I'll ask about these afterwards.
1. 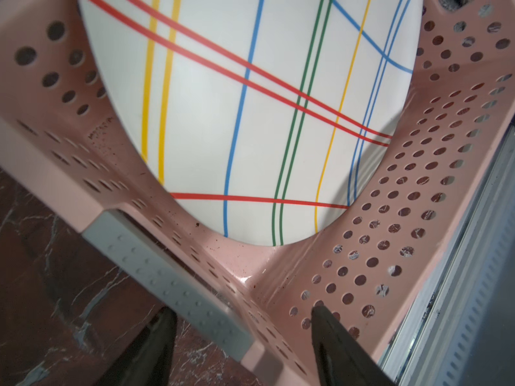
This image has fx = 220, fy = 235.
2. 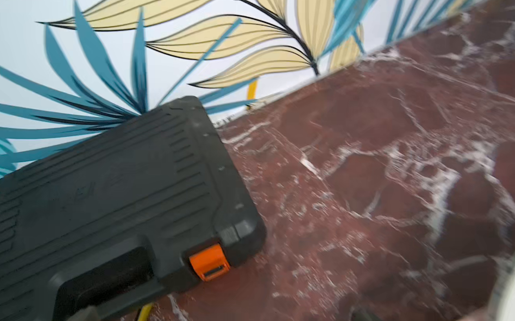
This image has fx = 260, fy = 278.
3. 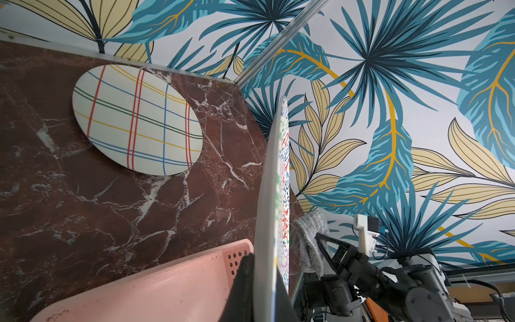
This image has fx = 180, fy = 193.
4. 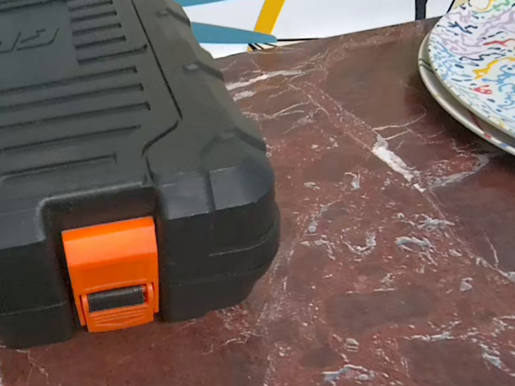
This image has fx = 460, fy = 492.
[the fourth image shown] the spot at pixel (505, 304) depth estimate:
26 centimetres
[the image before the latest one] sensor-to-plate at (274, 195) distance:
7 centimetres
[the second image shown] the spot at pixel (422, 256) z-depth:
32 centimetres
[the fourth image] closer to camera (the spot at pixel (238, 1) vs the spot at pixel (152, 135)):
the spot at pixel (152, 135)
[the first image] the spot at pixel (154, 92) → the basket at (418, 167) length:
20 centimetres
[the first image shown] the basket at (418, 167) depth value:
18 centimetres
